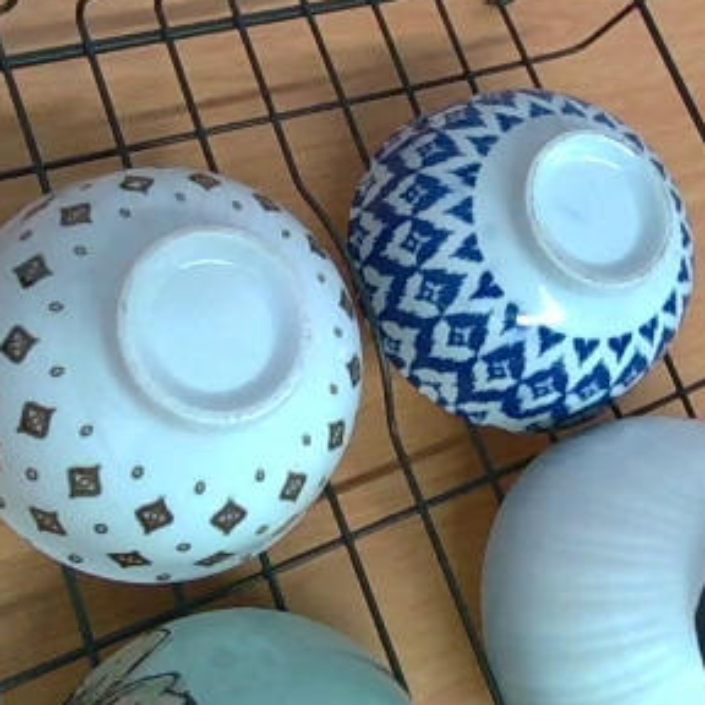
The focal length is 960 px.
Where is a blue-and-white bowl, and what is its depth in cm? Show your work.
Location: (522, 246)
Edge pixels: (470, 99), (583, 417)
Size in pixels = √((583 - 470)² + (417 - 99)²) = 337 px
Real size ≈ 10.4 cm
Distance from the camera = focal length × real size / size in pixels = 960 × 10.4 / 337 = 29.6 cm
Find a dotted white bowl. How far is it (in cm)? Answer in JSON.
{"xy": [152, 363], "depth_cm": 22.1}
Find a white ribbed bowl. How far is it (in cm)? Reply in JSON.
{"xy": [605, 539], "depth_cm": 25.7}
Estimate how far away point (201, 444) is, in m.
0.225
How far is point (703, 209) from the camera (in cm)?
39.8
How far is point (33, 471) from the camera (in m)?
0.227
